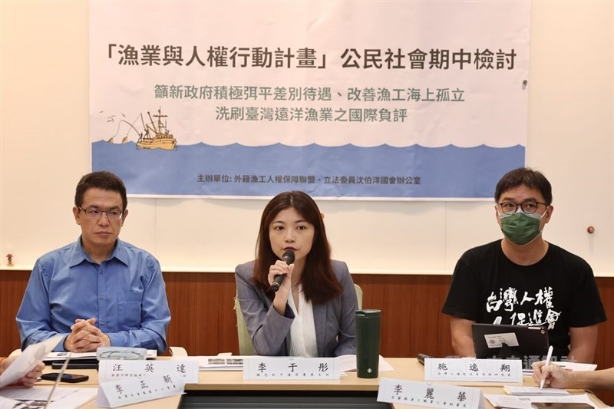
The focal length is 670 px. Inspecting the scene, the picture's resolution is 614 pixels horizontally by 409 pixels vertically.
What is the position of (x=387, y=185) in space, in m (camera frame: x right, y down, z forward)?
(0.48, -0.11, 4.01)

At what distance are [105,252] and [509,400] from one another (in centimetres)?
181

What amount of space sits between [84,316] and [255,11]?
2.02 meters

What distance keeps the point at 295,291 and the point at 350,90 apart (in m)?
1.54

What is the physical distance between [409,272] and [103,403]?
2.36 meters

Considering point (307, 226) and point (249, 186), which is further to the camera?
point (249, 186)

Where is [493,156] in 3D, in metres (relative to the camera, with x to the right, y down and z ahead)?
(1.10, -0.29, 4.00)

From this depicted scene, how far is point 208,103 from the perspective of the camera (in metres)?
3.96

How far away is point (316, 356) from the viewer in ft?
9.25

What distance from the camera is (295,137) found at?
13.1 feet

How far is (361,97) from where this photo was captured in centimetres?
397

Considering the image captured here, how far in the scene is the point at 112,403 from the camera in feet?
6.42

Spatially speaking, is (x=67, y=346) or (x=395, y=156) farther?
(x=395, y=156)

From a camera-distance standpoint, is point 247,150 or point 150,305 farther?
point 247,150

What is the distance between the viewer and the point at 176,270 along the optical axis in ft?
13.0

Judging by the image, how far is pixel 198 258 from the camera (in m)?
4.05

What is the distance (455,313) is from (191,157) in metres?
1.86

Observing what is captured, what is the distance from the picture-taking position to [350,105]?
13.0 ft

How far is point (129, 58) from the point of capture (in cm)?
395

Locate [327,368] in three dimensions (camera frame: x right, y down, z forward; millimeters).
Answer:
(69, 556, 2283)

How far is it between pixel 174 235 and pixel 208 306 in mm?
471
